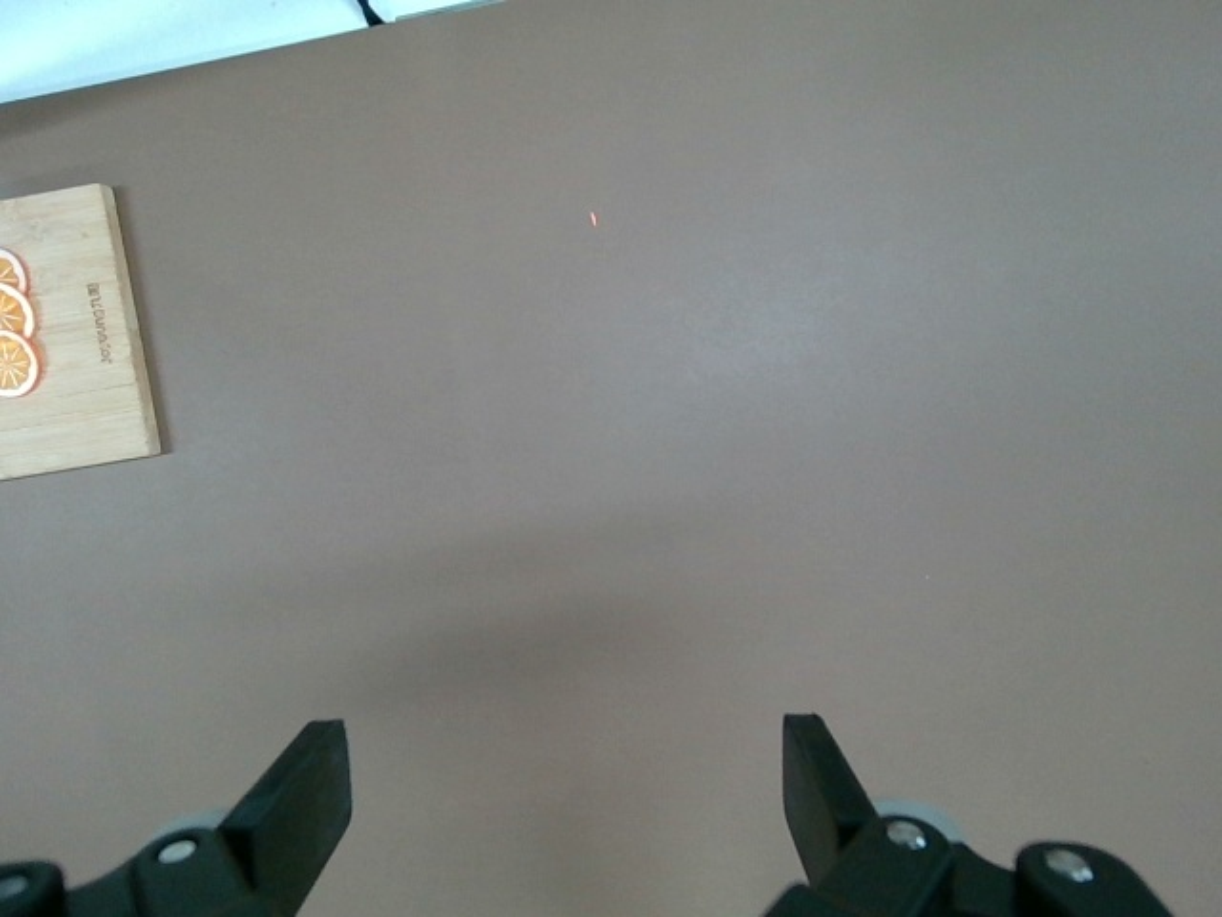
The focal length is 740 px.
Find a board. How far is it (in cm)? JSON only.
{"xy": [73, 373], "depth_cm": 63.9}
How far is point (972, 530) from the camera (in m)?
0.620
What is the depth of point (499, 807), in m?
0.664
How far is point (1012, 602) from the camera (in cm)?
62.2
